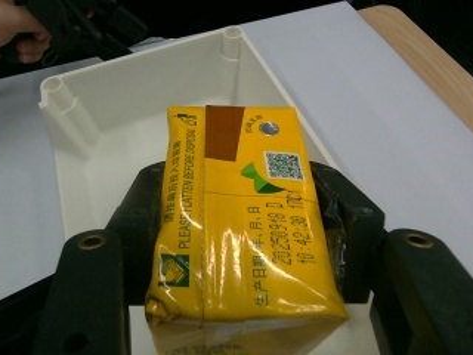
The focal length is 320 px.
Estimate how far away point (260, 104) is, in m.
0.299
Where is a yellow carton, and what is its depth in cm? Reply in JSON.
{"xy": [243, 299], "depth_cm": 6.9}
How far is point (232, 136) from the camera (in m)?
0.093
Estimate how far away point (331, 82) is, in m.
0.376
